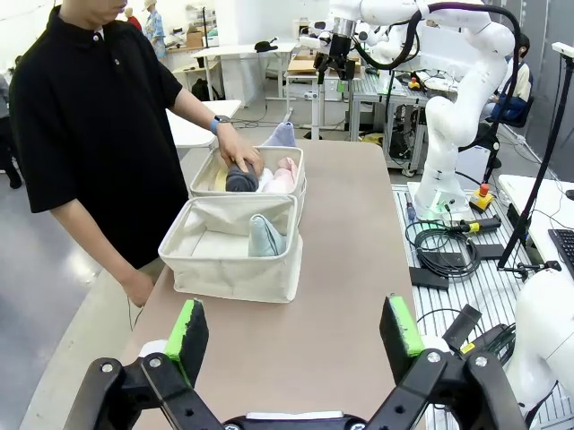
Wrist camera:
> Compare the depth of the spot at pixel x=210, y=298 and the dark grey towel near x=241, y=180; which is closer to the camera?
spot at pixel x=210, y=298
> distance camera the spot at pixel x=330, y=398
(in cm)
51.3
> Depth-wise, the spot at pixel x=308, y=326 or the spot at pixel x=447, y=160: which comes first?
spot at pixel x=308, y=326
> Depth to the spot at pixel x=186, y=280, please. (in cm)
69.4
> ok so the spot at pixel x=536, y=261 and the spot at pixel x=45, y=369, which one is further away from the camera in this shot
spot at pixel x=45, y=369
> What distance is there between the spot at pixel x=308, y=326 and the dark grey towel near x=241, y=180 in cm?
39.7
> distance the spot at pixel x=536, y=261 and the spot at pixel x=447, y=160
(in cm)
47.3
